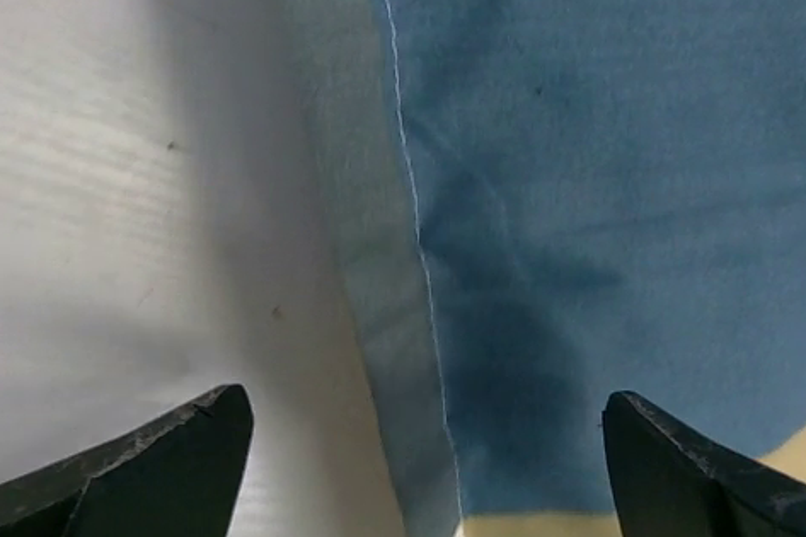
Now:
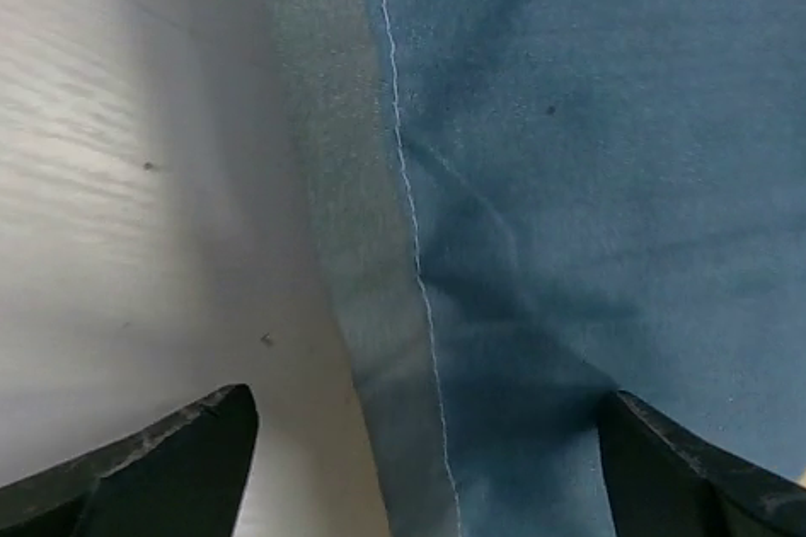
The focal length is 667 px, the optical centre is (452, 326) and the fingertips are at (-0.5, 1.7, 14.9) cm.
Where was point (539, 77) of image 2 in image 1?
[527, 60]
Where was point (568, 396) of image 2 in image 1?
[559, 363]
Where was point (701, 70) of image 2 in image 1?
[676, 55]
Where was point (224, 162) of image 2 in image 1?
[239, 145]
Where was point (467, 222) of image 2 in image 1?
[463, 195]
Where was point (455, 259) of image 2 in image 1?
[452, 230]
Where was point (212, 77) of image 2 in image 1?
[230, 67]
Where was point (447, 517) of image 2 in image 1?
[446, 476]
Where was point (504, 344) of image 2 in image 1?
[499, 310]
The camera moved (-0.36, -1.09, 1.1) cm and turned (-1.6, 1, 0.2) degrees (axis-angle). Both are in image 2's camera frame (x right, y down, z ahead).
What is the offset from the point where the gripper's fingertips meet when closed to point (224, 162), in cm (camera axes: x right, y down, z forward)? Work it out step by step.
In image 1: (239, 145)
Lens distortion: small
With the camera's turn undone = (239, 145) rotated by (1.6, -1, -0.2) degrees = (224, 125)
Parallax in y = 125 - 162 = -37 px
Pixels from centre = 125 - 326 = -201 px
Depth = (focal length · move down - pixels from centre · move ahead) / parallax = (667 · (-1.09) - (-201) · 1.1) / (-37) = (-727.03 - (-221.1)) / (-37) = -505.93 / (-37) = 13.7 cm
Right of the camera = (x - centre x) · depth / focal length = (224 - 452) · 13.7 / 667 = -4.7 cm
Down from the camera = (y - centre y) · depth / focal length = (162 - 326) · 13.7 / 667 = -3.4 cm
From the fingertips = (right, down, depth) - fingertips = (-4.7, -3.4, 13.7) - (-0.5, 1.7, 14.9) = (-4.2, -5.1, -1.2) cm
Between the fingers? no
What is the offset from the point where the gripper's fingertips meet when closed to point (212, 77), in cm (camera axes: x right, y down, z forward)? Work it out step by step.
In image 1: (230, 67)
Lens distortion: small
With the camera's turn undone = (230, 67) rotated by (1.6, -1, -0.2) degrees = (213, 44)
Parallax in y = 44 - 77 = -33 px
Pixels from centre = 44 - 326 = -282 px
Depth = (focal length · move down - pixels from centre · move ahead) / parallax = (667 · (-1.09) - (-282) · 1.1) / (-33) = (-727.03 - (-310.2)) / (-33) = -416.83 / (-33) = 12.6 cm
Right of the camera = (x - centre x) · depth / focal length = (212 - 452) · 12.6 / 667 = -4.5 cm
Down from the camera = (y - centre y) · depth / focal length = (77 - 326) · 12.6 / 667 = -4.7 cm
From the fingertips = (right, down, depth) - fingertips = (-4.5, -4.7, 12.6) - (-0.5, 1.7, 14.9) = (-4.0, -6.4, -2.3) cm
Between the fingers? no
